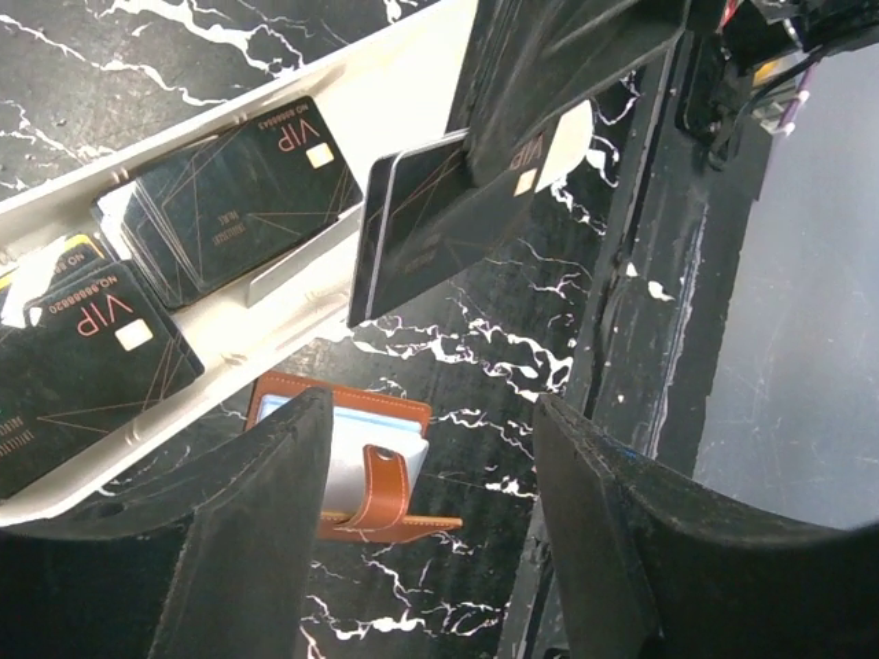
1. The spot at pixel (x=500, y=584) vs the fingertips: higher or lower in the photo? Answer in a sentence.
In the photo, the spot at pixel (x=500, y=584) appears lower than the fingertips.
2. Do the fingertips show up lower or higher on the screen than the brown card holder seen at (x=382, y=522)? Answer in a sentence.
The fingertips are higher in the 2D image.
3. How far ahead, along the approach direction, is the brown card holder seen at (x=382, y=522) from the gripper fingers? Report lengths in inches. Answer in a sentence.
The forward distance from the fingertips along the gripper's pointing direction to the brown card holder is 1.0 inches.
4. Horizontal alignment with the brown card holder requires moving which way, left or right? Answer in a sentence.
For alignment with the brown card holder, the direction of travel is left.
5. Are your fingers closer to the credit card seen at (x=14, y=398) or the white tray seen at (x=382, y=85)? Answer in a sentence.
Of the white tray and the credit card seen at (x=14, y=398), the fingertips are closer to the credit card.
